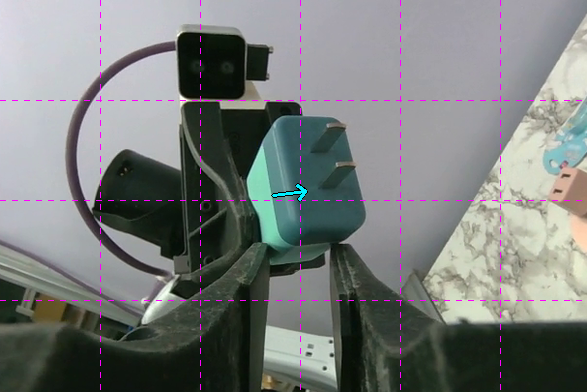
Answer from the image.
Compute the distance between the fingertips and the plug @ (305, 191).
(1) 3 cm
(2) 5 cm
1
